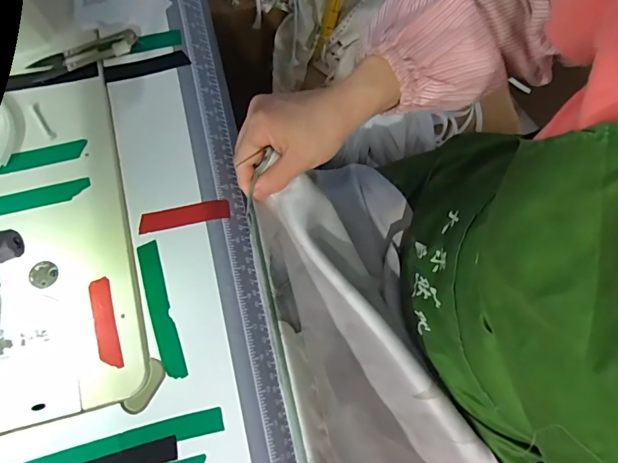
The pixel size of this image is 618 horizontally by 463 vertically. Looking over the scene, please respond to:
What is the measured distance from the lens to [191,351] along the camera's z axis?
335 mm

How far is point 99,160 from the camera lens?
0.37 m

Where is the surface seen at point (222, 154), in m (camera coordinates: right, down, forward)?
(-0.080, -0.070, 0.385)

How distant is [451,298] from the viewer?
1.250ft

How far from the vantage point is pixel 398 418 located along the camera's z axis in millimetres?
463

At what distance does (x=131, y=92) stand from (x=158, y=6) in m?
0.10

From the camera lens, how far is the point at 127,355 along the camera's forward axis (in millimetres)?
333

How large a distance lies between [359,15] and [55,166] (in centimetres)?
53.3

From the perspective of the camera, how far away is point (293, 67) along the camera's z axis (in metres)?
0.69

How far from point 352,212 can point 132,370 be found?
1.037ft

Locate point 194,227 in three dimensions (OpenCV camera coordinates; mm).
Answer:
(-97, -3, 358)

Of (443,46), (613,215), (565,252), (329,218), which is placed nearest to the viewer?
(613,215)

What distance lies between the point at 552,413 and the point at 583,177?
0.466 feet

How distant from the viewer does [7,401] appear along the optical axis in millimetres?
322

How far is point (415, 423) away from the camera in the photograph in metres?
0.45

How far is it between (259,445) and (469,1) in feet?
1.23

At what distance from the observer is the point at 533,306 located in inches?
9.63

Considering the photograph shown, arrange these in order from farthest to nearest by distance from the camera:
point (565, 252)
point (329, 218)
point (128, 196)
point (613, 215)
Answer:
point (329, 218)
point (128, 196)
point (565, 252)
point (613, 215)

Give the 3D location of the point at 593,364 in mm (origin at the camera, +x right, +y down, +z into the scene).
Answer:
(140, 65, 207)

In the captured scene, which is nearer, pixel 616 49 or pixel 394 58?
pixel 616 49

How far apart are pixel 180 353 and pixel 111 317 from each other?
0.07 m

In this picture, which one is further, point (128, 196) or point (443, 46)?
point (128, 196)

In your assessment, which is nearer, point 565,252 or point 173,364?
point 565,252
